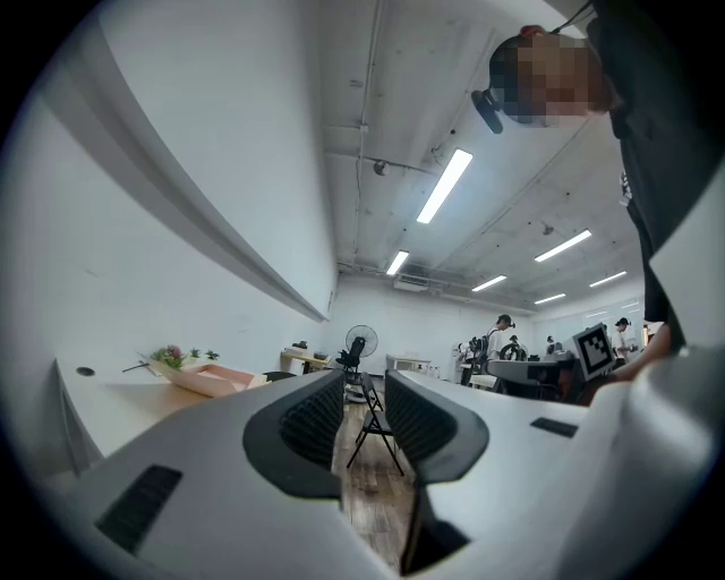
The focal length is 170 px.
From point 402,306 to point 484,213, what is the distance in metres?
3.49

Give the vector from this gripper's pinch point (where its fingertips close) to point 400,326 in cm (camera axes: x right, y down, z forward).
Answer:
(106.9, 109.3, 504.5)

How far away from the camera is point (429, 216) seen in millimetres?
2298

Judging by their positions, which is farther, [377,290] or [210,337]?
[377,290]

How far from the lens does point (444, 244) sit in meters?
3.69

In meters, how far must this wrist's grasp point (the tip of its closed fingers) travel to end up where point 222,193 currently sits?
0.94

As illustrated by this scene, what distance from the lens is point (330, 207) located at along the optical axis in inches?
106.64

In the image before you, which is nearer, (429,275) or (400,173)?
(400,173)

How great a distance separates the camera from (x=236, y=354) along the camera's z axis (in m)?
1.08

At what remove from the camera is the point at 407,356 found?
4.43 m

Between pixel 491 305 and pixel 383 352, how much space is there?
169.26 inches

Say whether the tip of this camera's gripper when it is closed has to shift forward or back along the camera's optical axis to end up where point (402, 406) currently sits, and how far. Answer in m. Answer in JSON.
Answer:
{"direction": "back", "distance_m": 0.021}

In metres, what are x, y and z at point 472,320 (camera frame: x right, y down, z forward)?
(3.806, 1.075, 5.453)

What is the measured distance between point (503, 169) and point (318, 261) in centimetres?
304.9

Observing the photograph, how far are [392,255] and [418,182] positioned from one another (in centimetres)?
230.8

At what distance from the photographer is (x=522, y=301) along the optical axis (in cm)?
543.5

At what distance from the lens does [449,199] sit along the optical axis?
2.48 metres

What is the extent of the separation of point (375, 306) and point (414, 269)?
65.00 inches

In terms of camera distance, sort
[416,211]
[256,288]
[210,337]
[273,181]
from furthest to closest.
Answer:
1. [416,211]
2. [256,288]
3. [273,181]
4. [210,337]

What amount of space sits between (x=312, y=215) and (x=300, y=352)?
1.73m

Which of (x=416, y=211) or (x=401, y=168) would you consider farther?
(x=416, y=211)

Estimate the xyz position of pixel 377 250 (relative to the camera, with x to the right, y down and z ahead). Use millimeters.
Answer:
(317, -1002, 4333)

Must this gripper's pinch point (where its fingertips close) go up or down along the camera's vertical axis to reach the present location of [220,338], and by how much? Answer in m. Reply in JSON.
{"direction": "down", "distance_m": 0.263}

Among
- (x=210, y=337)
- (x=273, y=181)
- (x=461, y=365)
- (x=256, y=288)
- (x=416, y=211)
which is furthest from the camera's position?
(x=461, y=365)

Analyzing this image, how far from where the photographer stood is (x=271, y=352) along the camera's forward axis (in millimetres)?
1710

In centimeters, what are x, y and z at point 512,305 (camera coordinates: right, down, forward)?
(563.7, 59.7, 537.9)

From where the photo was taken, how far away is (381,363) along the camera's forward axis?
15.764 ft
